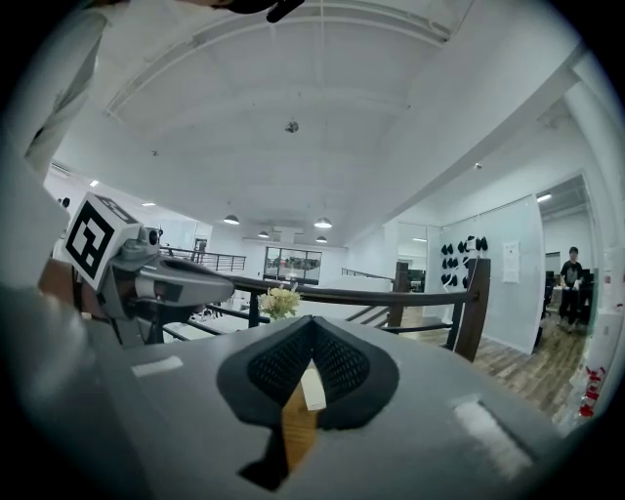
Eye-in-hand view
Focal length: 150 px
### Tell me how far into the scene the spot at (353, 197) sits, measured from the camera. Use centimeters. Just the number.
439.7

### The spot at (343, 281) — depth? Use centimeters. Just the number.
232.3

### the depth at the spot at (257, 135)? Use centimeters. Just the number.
249.8

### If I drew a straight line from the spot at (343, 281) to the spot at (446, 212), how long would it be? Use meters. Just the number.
3.314

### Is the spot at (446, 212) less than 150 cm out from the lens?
no

